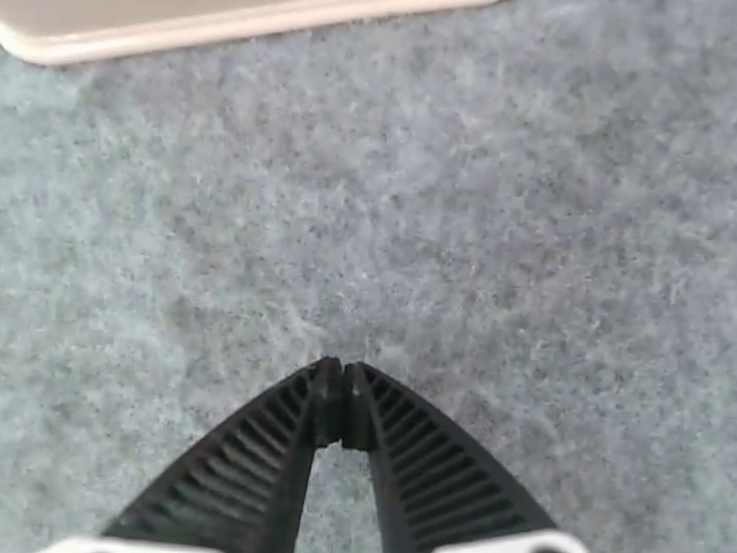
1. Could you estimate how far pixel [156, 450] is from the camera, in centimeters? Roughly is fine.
13 cm
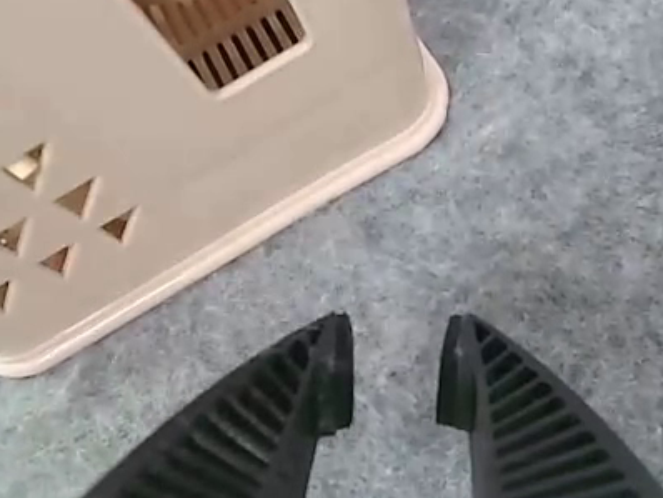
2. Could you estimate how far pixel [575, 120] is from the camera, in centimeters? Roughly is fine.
18 cm
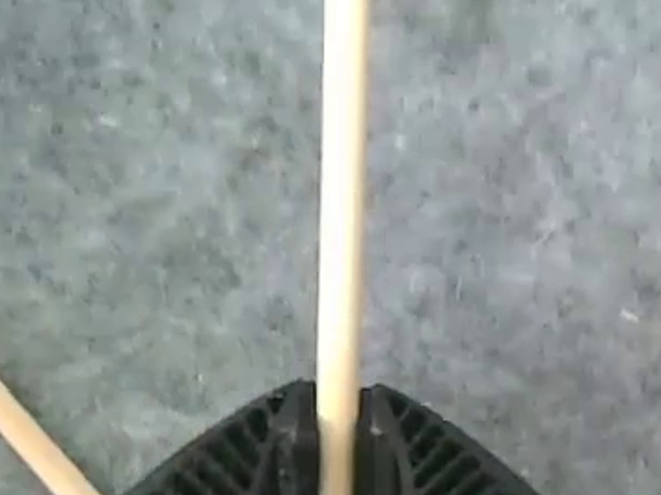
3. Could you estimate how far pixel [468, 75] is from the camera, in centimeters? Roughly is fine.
15 cm
